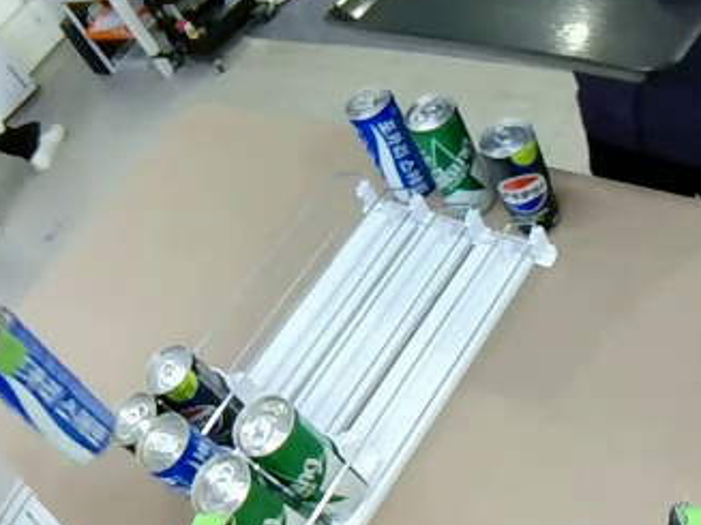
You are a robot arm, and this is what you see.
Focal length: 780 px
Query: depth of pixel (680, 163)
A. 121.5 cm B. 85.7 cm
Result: B. 85.7 cm
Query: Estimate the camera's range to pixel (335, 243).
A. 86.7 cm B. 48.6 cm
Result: A. 86.7 cm
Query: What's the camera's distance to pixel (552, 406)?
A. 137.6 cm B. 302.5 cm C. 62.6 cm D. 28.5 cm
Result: C. 62.6 cm
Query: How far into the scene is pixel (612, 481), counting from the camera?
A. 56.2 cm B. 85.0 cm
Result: A. 56.2 cm
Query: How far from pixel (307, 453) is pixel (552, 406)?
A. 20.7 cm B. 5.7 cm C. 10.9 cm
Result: A. 20.7 cm
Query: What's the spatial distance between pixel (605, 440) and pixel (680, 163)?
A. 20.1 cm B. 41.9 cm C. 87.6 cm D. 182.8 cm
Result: B. 41.9 cm
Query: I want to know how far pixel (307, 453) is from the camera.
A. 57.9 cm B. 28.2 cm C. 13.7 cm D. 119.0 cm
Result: A. 57.9 cm
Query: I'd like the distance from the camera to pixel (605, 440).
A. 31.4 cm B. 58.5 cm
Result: B. 58.5 cm
